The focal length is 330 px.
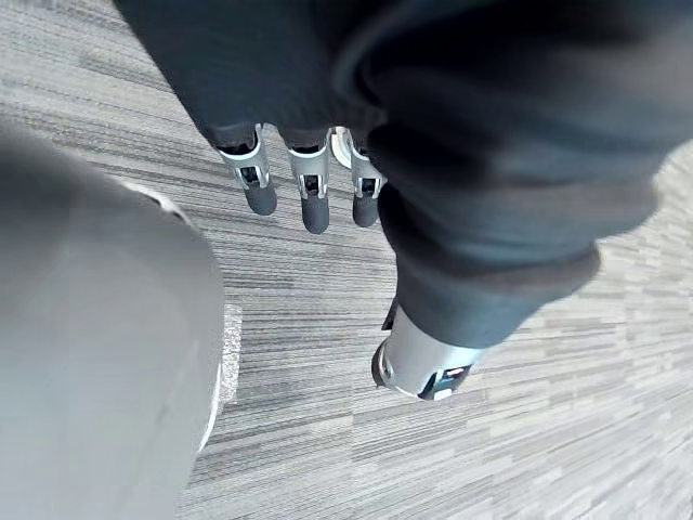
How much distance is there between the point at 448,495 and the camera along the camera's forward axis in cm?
85.1

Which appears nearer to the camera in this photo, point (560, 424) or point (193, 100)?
point (193, 100)

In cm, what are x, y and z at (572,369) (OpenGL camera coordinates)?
(75.9, -34.2, -113.8)

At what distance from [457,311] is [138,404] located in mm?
100

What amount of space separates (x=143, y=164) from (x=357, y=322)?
18.50 inches

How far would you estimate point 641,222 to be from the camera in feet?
0.231

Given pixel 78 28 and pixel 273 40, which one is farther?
pixel 78 28

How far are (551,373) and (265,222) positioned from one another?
3.389 feet

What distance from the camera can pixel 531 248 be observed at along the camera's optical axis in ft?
0.209

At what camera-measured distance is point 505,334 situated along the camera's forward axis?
107 mm

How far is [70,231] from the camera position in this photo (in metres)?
0.093

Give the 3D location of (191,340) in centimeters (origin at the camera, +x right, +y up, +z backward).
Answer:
(-6.0, -2.5, -11.9)

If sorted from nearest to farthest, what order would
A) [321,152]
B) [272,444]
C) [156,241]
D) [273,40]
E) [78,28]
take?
[273,40]
[156,241]
[321,152]
[78,28]
[272,444]

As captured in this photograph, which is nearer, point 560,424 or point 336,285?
point 336,285

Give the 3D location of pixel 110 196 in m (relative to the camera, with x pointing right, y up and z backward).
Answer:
(-0.082, 0.025, -0.110)

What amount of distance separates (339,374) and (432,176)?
663mm

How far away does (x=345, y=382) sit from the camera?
686 mm

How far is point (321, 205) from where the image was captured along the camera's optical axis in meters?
0.206

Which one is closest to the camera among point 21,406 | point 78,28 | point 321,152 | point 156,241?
point 21,406

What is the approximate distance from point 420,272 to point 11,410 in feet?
0.342

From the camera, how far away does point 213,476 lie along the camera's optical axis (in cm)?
55.7

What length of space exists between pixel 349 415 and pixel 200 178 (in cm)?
54.1

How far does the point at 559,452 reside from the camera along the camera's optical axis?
3.653ft
